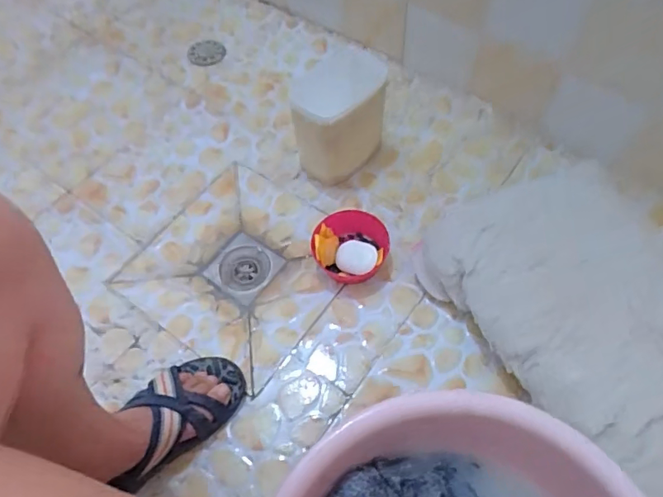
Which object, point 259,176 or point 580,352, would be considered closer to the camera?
point 580,352

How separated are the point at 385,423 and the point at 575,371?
0.250 m

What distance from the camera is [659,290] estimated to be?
0.668 metres

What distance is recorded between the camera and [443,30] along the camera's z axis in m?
0.888

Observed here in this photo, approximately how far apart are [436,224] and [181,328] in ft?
1.350

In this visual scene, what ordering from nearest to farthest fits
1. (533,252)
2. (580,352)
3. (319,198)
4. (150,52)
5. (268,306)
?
(580,352) → (533,252) → (268,306) → (319,198) → (150,52)

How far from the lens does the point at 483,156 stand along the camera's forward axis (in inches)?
34.58

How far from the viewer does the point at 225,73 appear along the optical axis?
980 mm

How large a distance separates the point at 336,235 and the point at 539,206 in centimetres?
30.1

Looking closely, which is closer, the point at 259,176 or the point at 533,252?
the point at 533,252

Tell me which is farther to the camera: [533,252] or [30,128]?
[30,128]

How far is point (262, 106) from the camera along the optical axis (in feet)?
3.130

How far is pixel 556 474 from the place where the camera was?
57.0cm

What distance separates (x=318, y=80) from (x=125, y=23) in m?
0.447

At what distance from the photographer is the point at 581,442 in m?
0.488

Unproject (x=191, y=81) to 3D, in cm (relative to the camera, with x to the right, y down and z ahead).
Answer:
(-27.1, -32.6, 99.0)

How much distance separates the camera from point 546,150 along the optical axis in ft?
2.772

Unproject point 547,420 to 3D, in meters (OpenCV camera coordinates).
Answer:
(0.216, 0.172, 0.498)

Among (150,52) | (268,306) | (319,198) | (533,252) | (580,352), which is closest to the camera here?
(580,352)

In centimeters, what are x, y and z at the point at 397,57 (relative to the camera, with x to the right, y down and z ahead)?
(13.0, -37.5, 98.2)

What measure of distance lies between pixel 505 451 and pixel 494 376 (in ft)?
0.399

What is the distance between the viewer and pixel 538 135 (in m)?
0.857

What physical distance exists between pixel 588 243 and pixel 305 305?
1.351 feet
